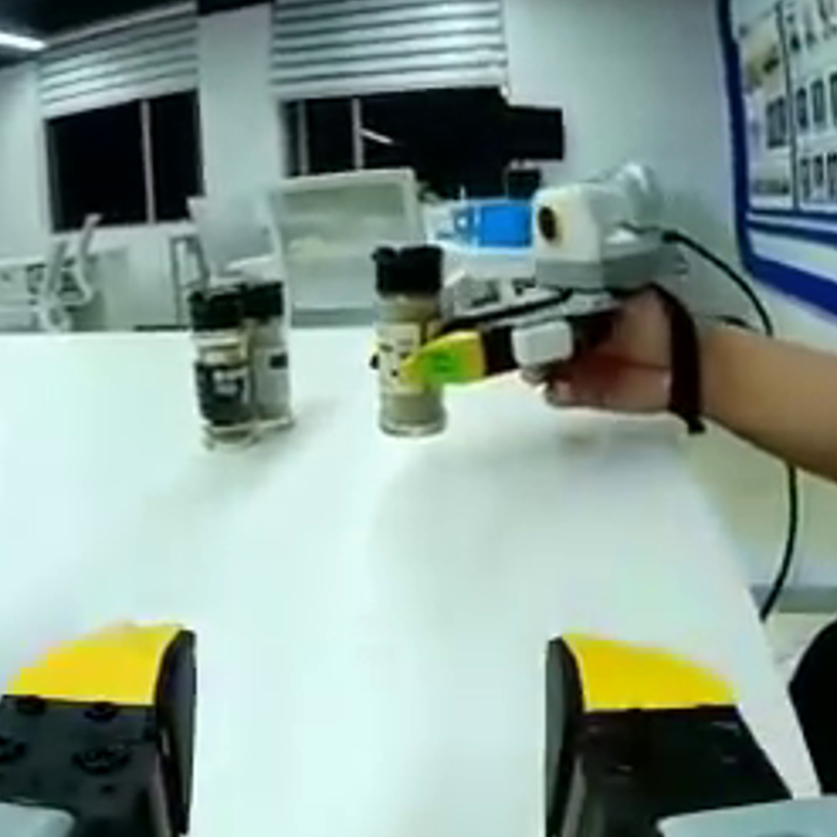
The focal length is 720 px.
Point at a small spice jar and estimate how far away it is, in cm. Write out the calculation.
Pixel: (408, 276)
Opposite edges: (408, 249), (412, 435)
Size in pixels = √((412 - 408)² + (435 - 249)²) = 186 px
Physical size ≈ 10.5 cm
Distance from the camera = focal length · physical size / size in pixels = 720 · 10.5 / 186 = 40.6 cm
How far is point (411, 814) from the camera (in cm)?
16.1
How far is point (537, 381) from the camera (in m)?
0.439
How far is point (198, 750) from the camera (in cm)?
19.2
